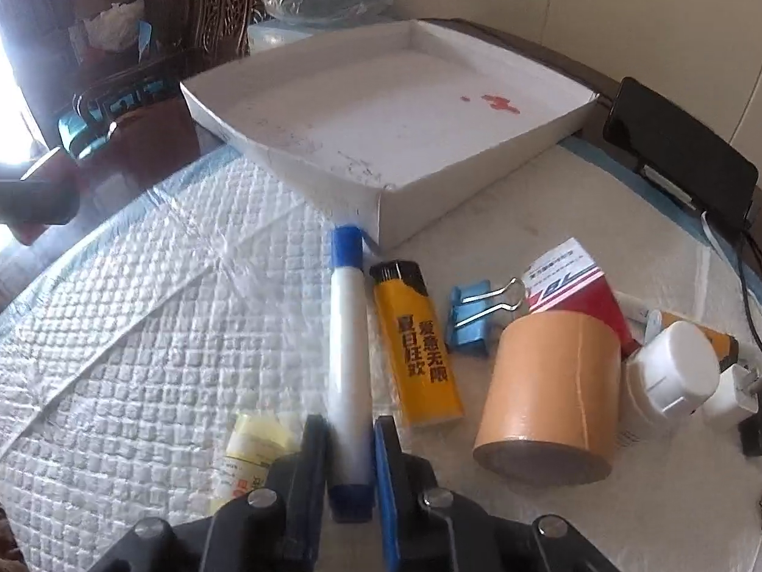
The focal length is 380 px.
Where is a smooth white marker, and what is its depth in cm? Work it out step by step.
Location: (348, 354)
Edges: (328, 375), (370, 374)
Apparent size = √((370 - 328)² + (375 - 374)²) = 42 px
Physical size ≈ 1.4 cm
Distance from the camera = focal length × physical size / apparent size = 380 × 1.4 / 42 = 12.7 cm
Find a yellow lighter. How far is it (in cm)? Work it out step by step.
Location: (417, 348)
Edges: (386, 349), (440, 335)
Apparent size = √((440 - 386)² + (349 - 335)²) = 56 px
Physical size ≈ 2.2 cm
Distance from the camera = focal length × physical size / apparent size = 380 × 2.2 / 56 = 14.9 cm
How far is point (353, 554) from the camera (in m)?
0.113
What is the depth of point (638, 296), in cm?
16.6
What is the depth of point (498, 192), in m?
0.209
